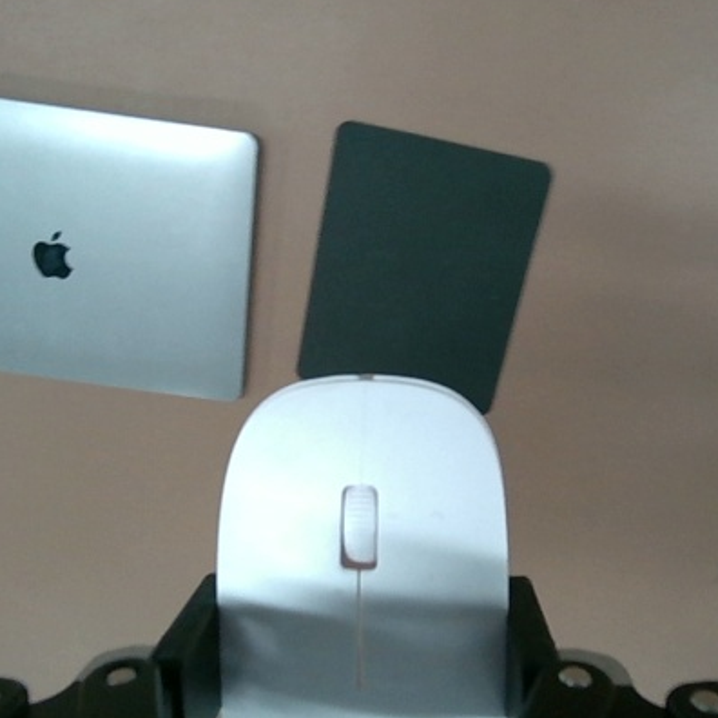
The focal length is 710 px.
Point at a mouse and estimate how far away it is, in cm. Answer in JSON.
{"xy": [361, 573], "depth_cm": 13.7}
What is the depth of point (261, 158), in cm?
52.0
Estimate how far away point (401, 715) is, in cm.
13.9
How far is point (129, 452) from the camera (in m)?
0.60
